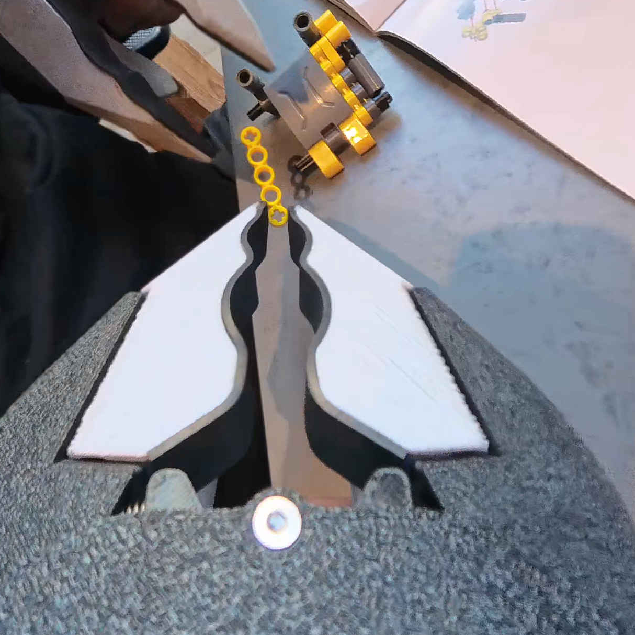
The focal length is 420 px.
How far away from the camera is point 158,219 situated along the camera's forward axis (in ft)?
0.684

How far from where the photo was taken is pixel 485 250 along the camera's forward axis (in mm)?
141

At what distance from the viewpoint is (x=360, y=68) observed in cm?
15.3

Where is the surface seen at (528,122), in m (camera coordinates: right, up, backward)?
(0.068, 0.064, -0.134)

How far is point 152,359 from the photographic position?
0.078 metres

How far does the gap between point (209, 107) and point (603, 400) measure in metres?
0.965

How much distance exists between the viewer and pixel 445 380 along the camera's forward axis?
3.17 inches

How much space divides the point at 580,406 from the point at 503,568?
0.281 ft

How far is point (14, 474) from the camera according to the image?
0.200ft

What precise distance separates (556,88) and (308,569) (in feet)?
0.492

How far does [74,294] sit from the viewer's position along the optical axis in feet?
0.574

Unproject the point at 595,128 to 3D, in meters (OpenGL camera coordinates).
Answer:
(0.083, 0.059, -0.128)

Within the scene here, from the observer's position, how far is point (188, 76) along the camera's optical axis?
0.838 metres

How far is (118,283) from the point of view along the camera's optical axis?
18.5cm

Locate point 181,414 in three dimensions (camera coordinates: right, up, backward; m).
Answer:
(-0.023, -0.015, -0.071)
